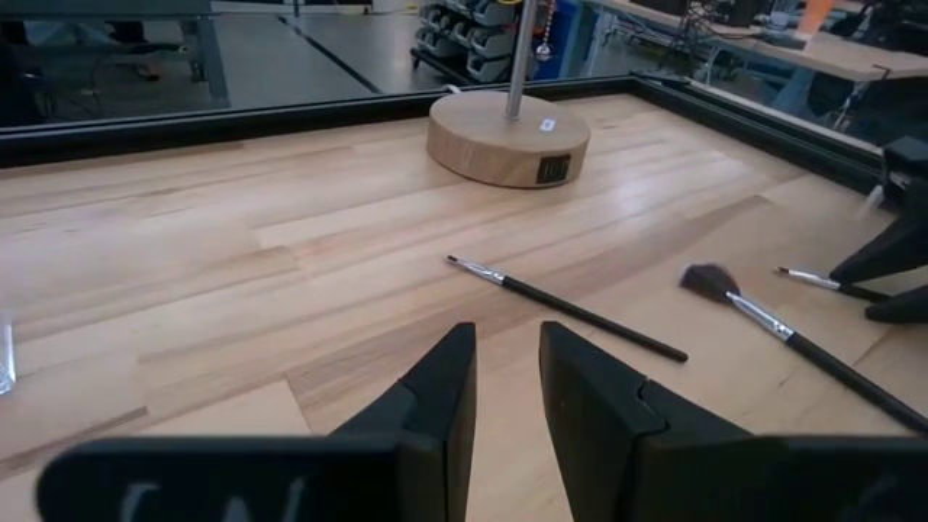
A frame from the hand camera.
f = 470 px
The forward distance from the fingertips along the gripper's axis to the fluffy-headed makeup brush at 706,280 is 17.9 centimetres.
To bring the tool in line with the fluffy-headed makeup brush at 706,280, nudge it right.
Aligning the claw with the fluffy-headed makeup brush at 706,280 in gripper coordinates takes 14.0 centimetres right and 5.5 centimetres down.
